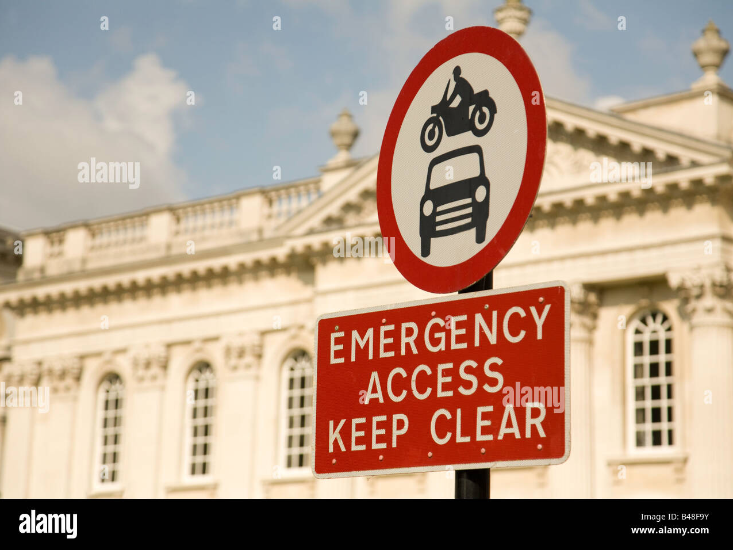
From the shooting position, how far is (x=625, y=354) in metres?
25.0

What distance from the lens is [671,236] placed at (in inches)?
947

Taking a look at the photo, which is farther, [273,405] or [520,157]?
[273,405]

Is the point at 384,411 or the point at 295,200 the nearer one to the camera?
the point at 384,411

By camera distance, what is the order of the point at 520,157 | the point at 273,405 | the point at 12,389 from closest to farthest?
the point at 520,157
the point at 273,405
the point at 12,389

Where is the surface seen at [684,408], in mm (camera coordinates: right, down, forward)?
(6033, 2521, 23950)

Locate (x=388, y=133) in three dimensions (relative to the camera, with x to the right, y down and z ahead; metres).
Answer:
(0.07, -0.44, 3.92)

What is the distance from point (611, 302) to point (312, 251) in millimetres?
7231

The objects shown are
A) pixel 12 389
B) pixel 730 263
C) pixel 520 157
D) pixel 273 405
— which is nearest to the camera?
pixel 520 157

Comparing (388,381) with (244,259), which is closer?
(388,381)

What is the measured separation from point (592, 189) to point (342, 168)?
23.4ft

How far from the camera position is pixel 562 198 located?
2499cm

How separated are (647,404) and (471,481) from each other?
21.9m

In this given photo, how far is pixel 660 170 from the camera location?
78.5ft

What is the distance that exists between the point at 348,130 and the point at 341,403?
26872 mm

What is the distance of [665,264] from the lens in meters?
24.1

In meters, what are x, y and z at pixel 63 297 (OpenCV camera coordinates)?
(-8.11, 0.61, 33.80)

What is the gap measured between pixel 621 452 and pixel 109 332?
1464cm

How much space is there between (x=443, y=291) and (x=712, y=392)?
2067cm

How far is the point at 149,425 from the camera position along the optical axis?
3154 centimetres

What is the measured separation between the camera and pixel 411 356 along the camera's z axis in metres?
3.50

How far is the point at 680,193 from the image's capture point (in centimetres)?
2381

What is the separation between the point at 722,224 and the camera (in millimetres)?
23639
